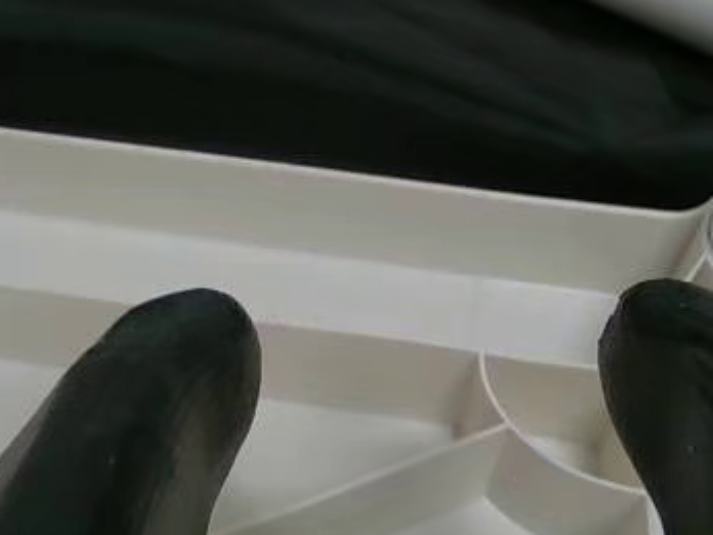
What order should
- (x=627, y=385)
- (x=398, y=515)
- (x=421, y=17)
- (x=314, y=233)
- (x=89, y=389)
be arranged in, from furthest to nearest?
(x=421, y=17) → (x=314, y=233) → (x=398, y=515) → (x=627, y=385) → (x=89, y=389)

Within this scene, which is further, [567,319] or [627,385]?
[567,319]

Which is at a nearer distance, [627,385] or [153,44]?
[627,385]

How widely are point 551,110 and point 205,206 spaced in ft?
0.426

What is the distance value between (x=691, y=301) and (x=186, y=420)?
5.3 cm

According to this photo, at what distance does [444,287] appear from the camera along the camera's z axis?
23.4 cm

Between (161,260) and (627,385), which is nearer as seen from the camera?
(627,385)

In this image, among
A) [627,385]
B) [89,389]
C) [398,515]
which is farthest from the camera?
[398,515]

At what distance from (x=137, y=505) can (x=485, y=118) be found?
24.1 centimetres

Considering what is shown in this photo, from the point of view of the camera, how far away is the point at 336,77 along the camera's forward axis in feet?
0.962

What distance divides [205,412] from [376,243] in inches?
6.21

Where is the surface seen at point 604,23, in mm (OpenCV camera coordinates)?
(99, -98, 334)

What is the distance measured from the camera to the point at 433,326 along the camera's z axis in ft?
0.718

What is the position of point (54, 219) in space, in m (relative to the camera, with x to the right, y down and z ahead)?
(-0.086, -0.014, 0.240)

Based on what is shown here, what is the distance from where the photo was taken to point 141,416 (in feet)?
0.229

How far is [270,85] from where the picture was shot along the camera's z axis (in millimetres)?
287

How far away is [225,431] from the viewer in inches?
3.49

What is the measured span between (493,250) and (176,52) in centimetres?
13.7

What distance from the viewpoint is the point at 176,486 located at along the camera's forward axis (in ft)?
0.232

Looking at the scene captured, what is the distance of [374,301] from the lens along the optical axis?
226mm

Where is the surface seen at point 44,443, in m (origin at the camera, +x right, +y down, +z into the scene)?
(-0.024, 0.014, 0.066)

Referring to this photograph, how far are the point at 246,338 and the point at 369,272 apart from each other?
0.463 feet

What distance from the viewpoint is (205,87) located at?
282 millimetres
